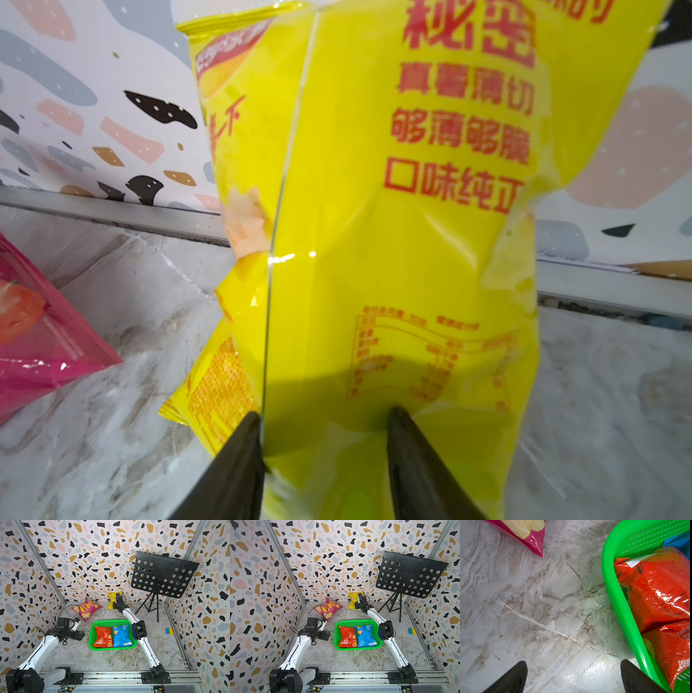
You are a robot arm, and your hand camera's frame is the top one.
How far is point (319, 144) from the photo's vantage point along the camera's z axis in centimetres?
7.2

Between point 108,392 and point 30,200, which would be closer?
point 108,392

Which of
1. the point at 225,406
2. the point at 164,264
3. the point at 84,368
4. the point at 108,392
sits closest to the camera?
the point at 225,406

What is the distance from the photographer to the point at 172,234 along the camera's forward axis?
9.50 inches

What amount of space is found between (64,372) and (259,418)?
14.1 cm

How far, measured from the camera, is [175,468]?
148mm

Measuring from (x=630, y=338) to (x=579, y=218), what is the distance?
0.197ft

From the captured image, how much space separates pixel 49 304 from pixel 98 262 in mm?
67

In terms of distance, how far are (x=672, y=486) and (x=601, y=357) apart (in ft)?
0.155

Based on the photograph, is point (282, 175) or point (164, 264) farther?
point (164, 264)

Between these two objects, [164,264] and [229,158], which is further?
[164,264]

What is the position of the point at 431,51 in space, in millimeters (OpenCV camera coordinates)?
(19, -45, 68)

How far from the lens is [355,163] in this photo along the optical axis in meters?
0.070

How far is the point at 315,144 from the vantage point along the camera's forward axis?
0.072m

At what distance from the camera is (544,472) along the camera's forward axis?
13.1 cm

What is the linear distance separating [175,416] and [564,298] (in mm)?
218

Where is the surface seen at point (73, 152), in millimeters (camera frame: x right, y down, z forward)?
(-231, -84, 230)

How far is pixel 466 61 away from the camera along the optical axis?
0.220ft

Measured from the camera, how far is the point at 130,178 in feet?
0.798

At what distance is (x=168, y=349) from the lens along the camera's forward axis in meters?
0.180

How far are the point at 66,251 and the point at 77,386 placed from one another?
11.8cm

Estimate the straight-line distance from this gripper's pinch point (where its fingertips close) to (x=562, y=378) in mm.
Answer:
121

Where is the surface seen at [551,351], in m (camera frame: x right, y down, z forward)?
(0.102, 0.043, 0.153)

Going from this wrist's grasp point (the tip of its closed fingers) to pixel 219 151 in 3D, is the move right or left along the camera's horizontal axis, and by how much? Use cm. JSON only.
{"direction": "left", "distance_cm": 3.6}

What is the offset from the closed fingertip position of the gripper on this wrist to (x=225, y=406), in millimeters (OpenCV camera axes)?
(-45, 6, 23)

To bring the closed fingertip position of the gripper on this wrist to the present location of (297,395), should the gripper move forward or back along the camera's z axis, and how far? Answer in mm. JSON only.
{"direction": "back", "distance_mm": 17}

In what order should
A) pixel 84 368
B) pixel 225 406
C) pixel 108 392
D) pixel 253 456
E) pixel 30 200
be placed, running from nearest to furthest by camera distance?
pixel 253 456 < pixel 225 406 < pixel 84 368 < pixel 108 392 < pixel 30 200
